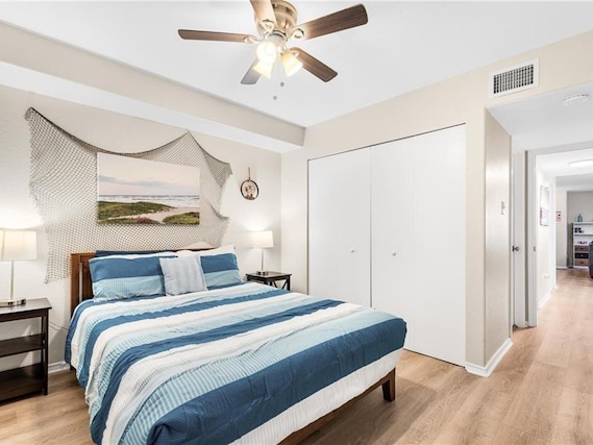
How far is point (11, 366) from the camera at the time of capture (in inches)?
102

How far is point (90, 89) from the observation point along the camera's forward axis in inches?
103

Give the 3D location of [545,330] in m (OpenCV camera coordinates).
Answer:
(2.94, 1.28, 3.77)

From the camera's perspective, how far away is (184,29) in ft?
6.78

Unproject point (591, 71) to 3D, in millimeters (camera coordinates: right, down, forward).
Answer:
(2064, -1058, 2229)

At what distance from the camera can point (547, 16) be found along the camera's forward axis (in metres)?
2.08

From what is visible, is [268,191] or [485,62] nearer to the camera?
[485,62]

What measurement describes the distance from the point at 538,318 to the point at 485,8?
4.00 m

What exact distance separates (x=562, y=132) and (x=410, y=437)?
10.9 ft

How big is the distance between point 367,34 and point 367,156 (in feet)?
4.86

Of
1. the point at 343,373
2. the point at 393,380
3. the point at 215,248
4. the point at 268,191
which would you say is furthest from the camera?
the point at 268,191

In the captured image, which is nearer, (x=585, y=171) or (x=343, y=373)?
(x=343, y=373)

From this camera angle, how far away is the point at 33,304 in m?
2.48

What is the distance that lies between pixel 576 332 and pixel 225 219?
4327mm

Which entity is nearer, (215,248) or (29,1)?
(29,1)

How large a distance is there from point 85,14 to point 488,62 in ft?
9.87

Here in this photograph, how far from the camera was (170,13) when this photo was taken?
209 centimetres

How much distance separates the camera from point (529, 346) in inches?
130

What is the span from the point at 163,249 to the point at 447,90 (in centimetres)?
323

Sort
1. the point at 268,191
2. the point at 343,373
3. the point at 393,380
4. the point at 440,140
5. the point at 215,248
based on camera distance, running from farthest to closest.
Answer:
the point at 268,191, the point at 215,248, the point at 440,140, the point at 393,380, the point at 343,373

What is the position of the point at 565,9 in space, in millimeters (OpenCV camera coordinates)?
(1700, -1345, 2015)

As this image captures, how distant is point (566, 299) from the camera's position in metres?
5.25

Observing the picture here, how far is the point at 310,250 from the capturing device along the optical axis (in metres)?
4.36
